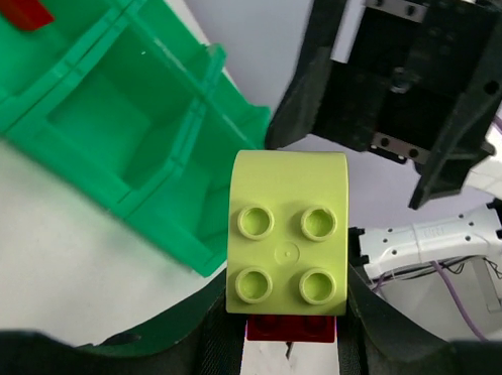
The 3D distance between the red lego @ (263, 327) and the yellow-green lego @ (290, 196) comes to 4 cm.
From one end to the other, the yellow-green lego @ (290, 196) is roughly 4 cm.
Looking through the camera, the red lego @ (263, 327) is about 11 cm away.
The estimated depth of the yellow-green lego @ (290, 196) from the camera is 10 cm.
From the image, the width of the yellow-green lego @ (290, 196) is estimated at 3 cm.
